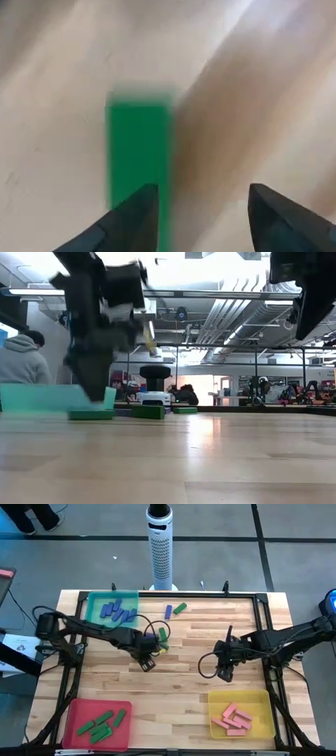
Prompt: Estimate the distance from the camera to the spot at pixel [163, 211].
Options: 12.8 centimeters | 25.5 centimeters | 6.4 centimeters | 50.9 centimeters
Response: 12.8 centimeters

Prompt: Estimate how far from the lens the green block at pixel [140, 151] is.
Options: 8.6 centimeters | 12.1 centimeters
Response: 12.1 centimeters

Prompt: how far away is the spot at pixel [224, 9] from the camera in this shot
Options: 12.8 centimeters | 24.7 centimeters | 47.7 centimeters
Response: 12.8 centimeters

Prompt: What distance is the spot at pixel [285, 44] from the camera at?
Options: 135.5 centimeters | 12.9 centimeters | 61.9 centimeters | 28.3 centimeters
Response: 12.9 centimeters

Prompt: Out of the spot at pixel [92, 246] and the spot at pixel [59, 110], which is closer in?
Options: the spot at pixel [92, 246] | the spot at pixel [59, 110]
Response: the spot at pixel [92, 246]

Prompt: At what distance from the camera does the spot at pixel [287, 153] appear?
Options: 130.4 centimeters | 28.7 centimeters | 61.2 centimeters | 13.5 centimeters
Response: 13.5 centimeters

